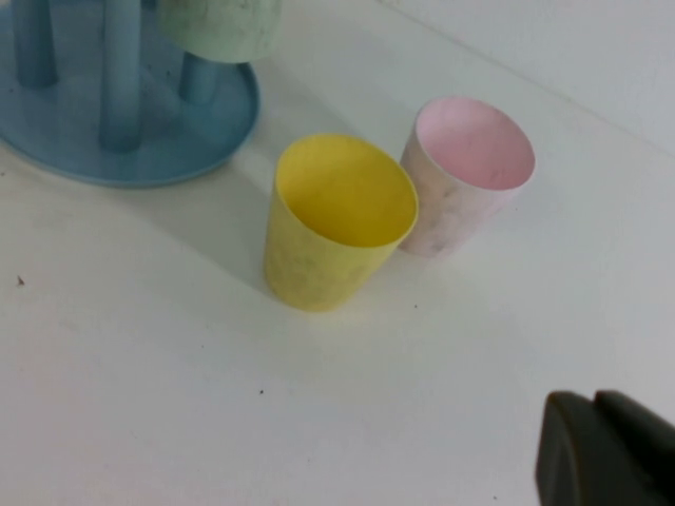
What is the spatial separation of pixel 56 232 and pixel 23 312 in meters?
0.052

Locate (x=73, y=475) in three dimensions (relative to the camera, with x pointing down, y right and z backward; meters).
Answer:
(0.096, -0.120, -0.295)

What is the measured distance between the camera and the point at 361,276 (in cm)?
34.0

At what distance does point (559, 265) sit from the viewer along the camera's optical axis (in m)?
0.463

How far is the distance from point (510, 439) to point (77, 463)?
23.3 cm

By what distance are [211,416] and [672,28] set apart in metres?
0.467

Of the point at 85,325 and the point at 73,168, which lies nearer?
the point at 85,325

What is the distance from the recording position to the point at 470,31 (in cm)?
57.6

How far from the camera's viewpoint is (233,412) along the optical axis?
33.3cm

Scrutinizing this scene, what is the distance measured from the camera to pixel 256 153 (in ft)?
1.433

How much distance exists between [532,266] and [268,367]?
211 mm

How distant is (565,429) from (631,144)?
0.540 metres

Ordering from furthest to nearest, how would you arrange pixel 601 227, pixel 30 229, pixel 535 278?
pixel 601 227
pixel 535 278
pixel 30 229

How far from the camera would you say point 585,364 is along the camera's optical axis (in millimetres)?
420

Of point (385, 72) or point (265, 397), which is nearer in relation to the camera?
point (265, 397)

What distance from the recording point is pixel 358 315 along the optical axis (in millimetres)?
388

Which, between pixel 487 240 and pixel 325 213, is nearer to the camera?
pixel 325 213

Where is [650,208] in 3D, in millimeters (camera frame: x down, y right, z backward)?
(-48, 258, -531)

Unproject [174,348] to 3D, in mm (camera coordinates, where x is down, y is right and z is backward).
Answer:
(44, -86, -343)

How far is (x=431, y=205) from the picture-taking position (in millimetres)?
376

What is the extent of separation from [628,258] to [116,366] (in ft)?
1.226

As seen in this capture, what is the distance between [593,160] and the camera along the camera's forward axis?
1.785 ft

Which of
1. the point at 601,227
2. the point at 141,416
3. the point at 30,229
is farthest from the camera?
the point at 601,227
